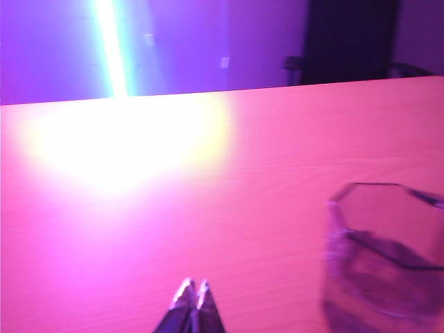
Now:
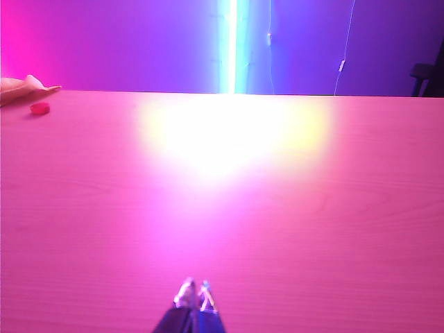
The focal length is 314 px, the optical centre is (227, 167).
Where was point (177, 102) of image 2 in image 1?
[40, 112]
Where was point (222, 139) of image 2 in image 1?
[90, 146]
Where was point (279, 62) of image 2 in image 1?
[165, 63]
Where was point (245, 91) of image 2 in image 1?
[135, 94]
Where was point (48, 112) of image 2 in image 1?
out of view
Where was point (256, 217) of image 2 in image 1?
[122, 222]
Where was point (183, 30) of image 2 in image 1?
[54, 34]
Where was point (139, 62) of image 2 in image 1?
[6, 71]
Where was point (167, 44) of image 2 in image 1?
[37, 50]
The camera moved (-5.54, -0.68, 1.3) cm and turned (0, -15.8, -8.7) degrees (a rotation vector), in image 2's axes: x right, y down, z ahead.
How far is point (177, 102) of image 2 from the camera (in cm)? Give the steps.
Same point in image 1: (40, 112)
Lens distortion: small
With the camera's turn undone = (40, 112) rotated by (0, 15.8, 8.7) degrees = (152, 99)
Parallax in x = 152 - 177 = -25 px
Pixels from centre = 152 - 227 = -75 px
Depth = (focal length * move right - pixels from centre * move ahead) / parallax = (314 * (-5.54) - (-75) * 1.3) / (-25) = (-1739.56 - (-97.5)) / (-25) = -1642.06 / (-25) = 65.7 cm
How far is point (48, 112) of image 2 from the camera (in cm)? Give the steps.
Same point in image 1: out of view, so can't triangulate
Estimated depth ~ 60.4 cm
